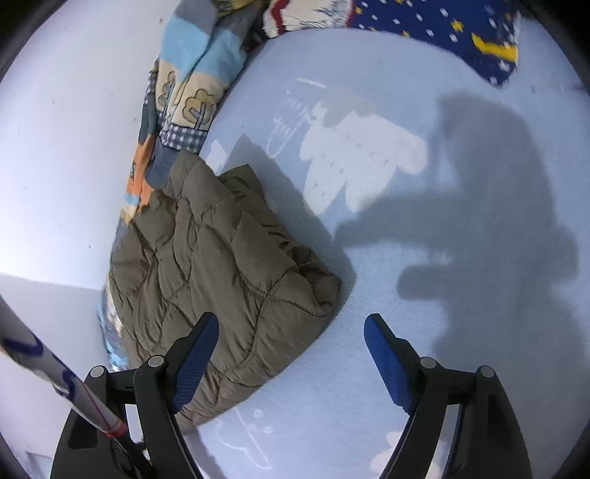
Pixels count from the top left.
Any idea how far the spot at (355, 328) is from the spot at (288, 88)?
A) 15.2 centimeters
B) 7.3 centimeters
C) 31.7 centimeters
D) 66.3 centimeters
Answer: C)
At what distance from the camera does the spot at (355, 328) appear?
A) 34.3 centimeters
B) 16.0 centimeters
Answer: B)
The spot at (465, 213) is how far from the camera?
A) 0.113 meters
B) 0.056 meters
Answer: A)
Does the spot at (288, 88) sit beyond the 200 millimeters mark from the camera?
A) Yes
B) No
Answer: A)
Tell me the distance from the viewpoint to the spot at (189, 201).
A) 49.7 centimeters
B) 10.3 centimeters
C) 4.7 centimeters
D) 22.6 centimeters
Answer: D)
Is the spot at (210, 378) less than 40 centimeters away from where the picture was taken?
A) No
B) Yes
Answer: B)
